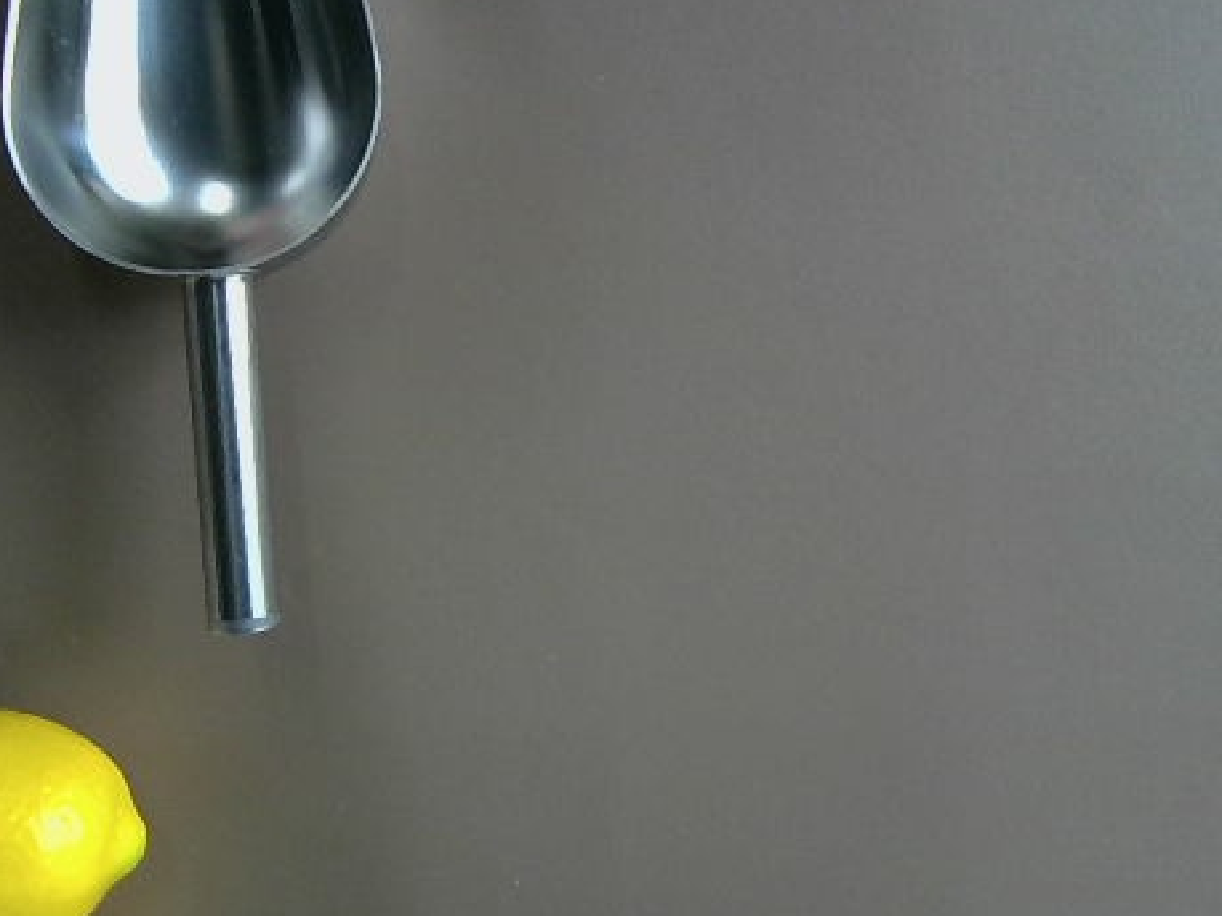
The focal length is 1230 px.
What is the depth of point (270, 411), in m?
0.37
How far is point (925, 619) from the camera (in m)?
0.40
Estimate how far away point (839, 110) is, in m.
0.37
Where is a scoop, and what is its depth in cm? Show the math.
Pixel: (190, 51)
Opposite edges: (35, 203), (344, 203)
Size in pixels = 344 - 35 = 309 px
Real size ~ 7.8 cm
Distance from the camera = focal length * real size / size in pixels = 1230 * 7.8 / 309 = 31.0 cm
